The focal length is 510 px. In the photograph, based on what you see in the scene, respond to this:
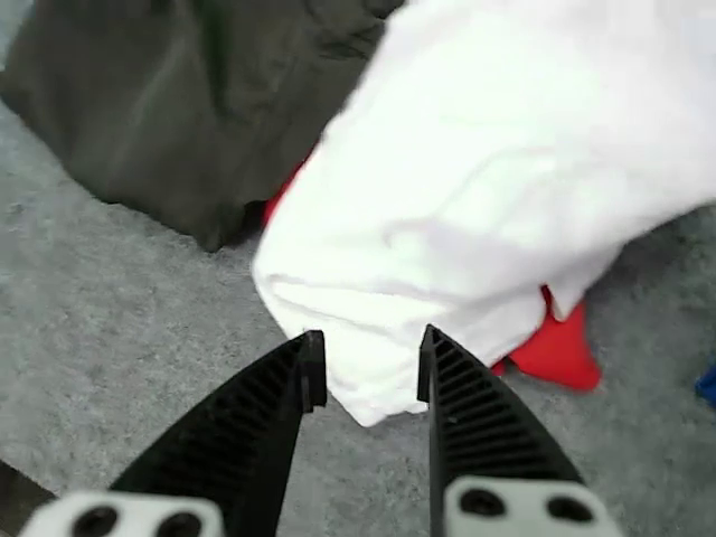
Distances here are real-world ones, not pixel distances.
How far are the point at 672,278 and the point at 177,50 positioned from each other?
0.899 feet

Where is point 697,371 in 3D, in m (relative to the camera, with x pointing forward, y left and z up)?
(0.257, -0.178, -0.055)

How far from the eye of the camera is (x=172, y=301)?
288 millimetres

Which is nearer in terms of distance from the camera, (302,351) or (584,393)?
(302,351)

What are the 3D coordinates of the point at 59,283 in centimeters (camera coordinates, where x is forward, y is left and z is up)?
(29.4, 16.4, -1.2)

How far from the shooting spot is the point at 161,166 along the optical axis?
265 millimetres

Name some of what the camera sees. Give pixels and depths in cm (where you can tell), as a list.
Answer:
- red shirt [559,349]: 24.6 cm
- white shirt [502,189]
- dark shirt [189,100]: 25.9 cm

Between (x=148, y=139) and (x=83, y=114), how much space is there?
0.04m

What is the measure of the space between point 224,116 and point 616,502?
11.32 inches

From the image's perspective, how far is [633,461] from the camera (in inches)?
10.47

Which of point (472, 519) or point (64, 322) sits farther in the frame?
point (64, 322)

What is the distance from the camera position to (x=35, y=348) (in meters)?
0.30

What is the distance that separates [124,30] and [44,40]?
1.84 inches

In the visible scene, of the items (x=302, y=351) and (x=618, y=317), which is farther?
(x=618, y=317)

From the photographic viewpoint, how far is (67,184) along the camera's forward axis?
11.31 inches

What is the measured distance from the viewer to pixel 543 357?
0.25 metres

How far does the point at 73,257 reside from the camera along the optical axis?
0.957 feet

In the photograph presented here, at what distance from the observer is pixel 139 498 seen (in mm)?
74
